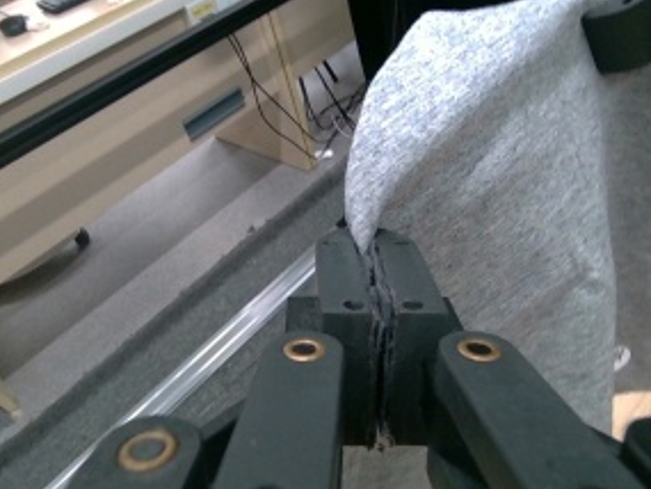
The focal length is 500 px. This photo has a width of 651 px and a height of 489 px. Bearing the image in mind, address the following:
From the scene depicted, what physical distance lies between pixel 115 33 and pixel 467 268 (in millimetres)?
1174

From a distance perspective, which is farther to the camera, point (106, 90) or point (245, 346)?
point (245, 346)

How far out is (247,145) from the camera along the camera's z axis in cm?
189.4

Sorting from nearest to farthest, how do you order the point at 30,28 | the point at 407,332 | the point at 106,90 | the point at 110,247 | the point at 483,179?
the point at 407,332
the point at 483,179
the point at 106,90
the point at 30,28
the point at 110,247

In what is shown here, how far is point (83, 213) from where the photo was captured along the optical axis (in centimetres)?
121.4

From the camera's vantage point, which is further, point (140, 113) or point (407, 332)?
point (140, 113)

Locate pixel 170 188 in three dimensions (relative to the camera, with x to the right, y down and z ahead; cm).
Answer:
(-58.2, -20.9, 183.6)

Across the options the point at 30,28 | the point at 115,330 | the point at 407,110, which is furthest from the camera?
the point at 115,330

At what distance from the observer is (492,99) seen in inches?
5.54

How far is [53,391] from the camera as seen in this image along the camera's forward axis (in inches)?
49.78

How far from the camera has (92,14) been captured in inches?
43.35

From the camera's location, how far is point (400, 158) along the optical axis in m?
0.11

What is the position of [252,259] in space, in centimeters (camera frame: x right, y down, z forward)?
(-21.8, 4.4, 146.7)

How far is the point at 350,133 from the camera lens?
1846 mm

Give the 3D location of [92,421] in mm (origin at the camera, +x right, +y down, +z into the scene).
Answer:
(-563, 428, 1177)

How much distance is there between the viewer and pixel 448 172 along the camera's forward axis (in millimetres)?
132

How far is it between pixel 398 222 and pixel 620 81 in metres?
0.10

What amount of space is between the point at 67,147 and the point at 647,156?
1199 millimetres

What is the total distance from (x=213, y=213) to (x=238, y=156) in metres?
0.33

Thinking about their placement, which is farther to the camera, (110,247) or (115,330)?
(110,247)

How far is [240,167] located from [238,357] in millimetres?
835

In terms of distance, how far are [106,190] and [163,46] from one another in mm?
486

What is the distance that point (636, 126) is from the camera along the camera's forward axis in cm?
17.8
